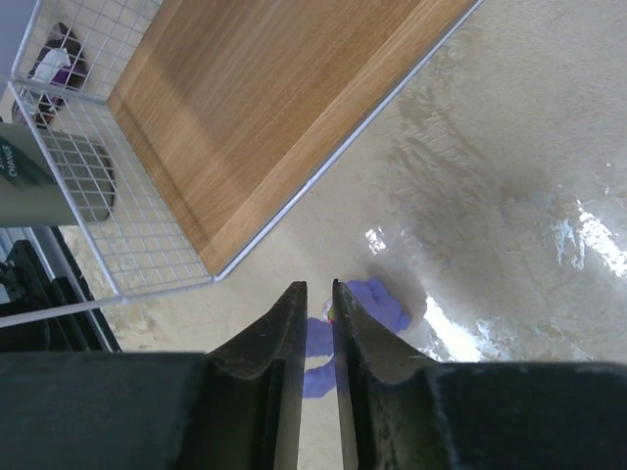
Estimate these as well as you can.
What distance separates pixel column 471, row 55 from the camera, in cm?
~20.1 cm.

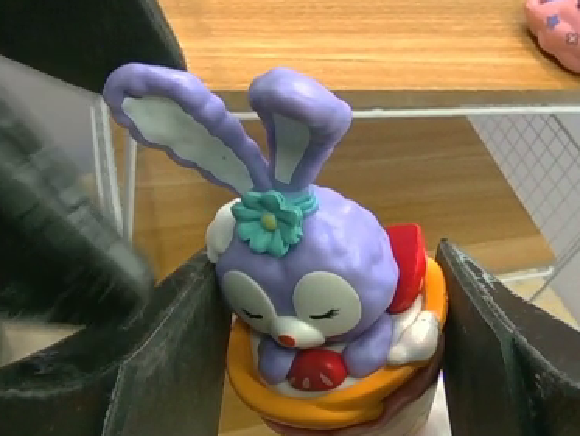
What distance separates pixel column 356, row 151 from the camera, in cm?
~44.6 cm.

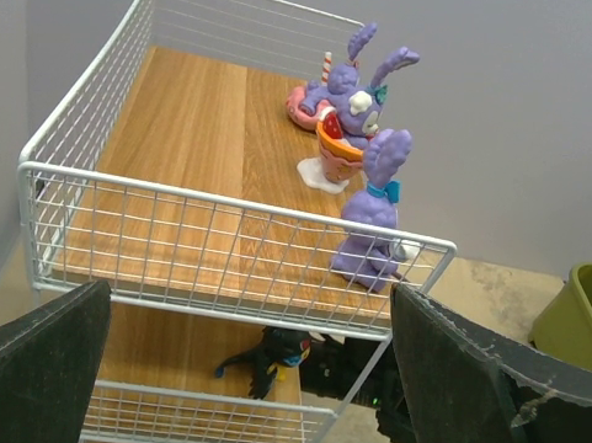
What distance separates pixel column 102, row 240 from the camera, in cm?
~25.3 cm.

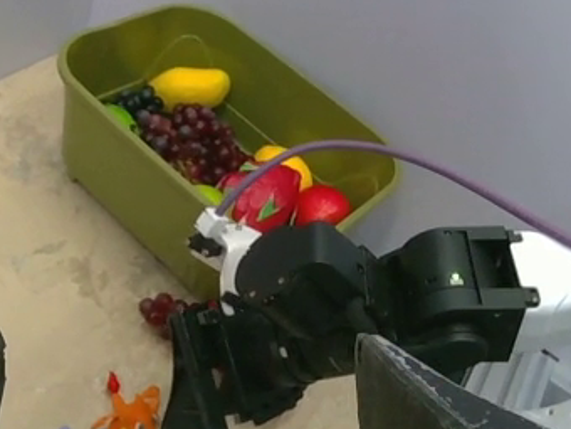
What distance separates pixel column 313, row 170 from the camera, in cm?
~88.5 cm.

